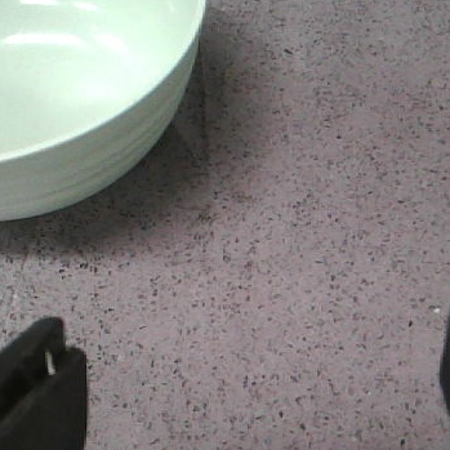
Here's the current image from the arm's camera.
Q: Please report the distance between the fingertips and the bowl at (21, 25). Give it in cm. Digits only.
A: 31.2
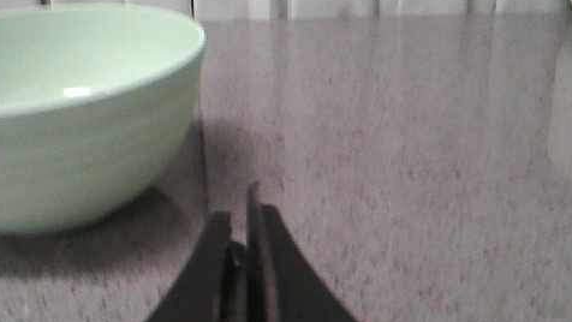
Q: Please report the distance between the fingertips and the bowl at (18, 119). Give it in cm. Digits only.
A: 16.7
